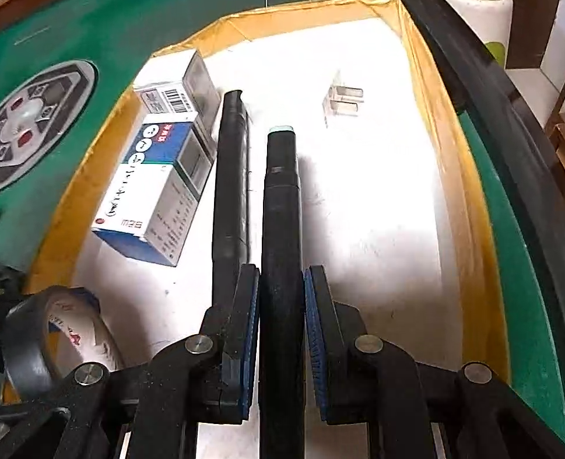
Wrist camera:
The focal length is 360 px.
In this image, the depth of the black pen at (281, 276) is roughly 11.8 centimetres.
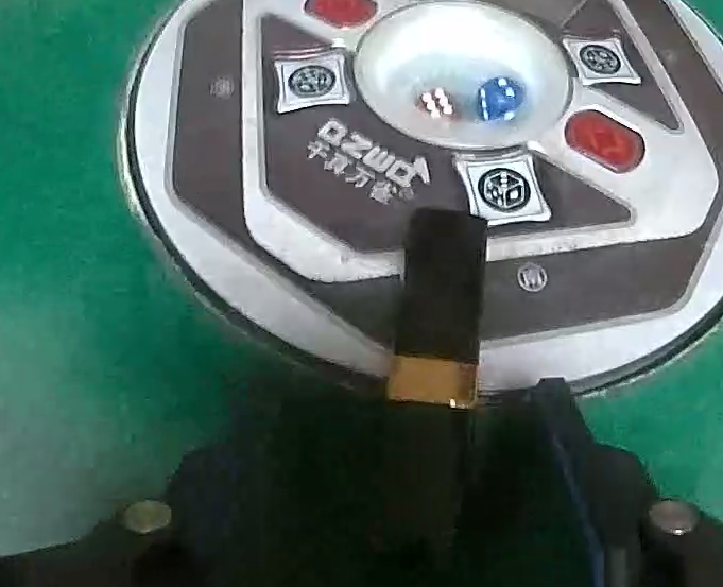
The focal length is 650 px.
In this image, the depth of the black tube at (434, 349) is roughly 11.3 centimetres.
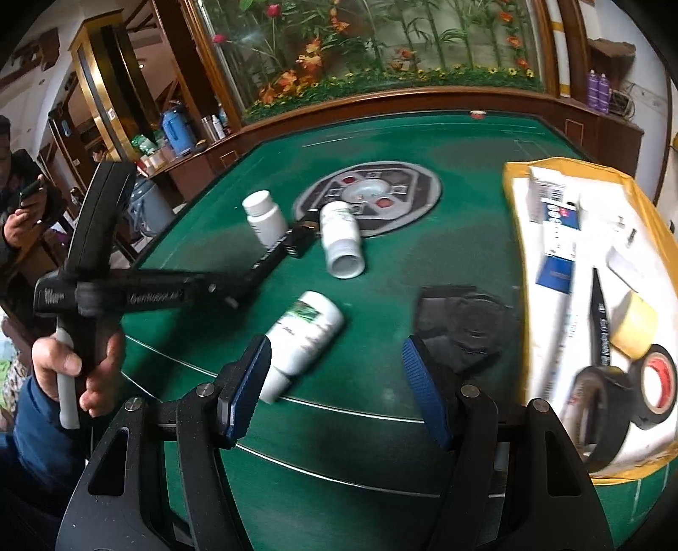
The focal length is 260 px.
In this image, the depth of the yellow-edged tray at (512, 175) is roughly 21.5 centimetres.
